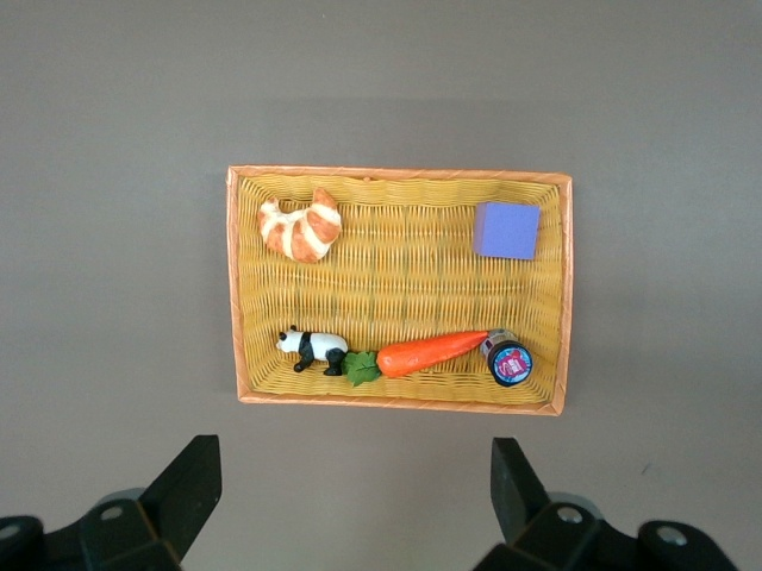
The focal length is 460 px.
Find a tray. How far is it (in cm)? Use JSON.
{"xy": [398, 174], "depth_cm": 52.4}
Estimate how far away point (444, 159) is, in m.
0.580
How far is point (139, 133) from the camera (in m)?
0.590
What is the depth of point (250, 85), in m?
0.578
